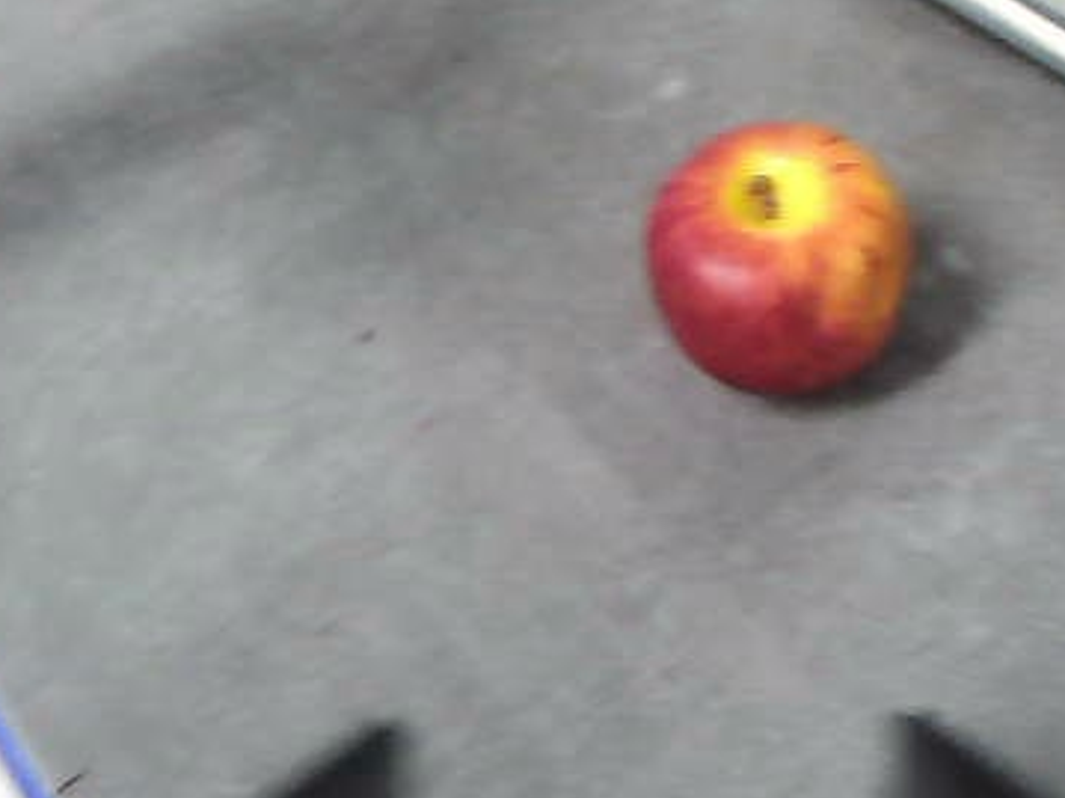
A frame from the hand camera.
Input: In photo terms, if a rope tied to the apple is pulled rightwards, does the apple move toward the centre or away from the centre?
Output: away from the centre
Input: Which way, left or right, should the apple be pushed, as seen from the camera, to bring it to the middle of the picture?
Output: left
